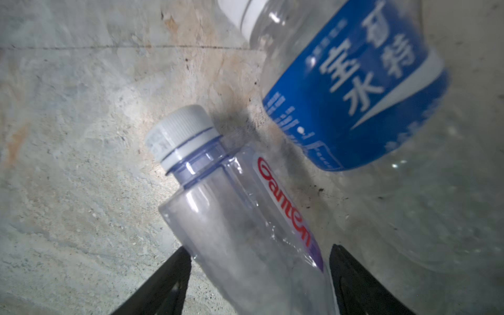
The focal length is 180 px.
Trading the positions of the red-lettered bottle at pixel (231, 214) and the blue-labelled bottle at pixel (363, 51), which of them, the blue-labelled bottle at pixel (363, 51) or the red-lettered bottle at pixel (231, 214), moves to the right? The red-lettered bottle.
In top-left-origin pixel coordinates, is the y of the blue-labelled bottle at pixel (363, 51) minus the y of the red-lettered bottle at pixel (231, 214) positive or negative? Negative.
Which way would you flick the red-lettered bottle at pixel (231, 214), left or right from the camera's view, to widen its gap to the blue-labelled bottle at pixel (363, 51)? Left.
